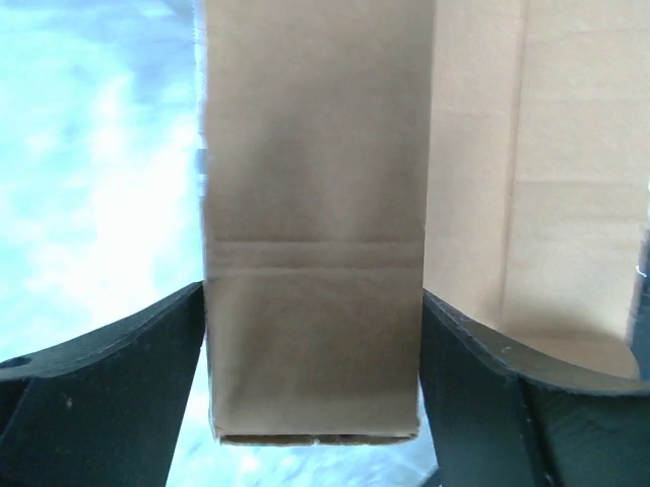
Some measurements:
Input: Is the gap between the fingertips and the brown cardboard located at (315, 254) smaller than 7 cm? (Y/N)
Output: Y
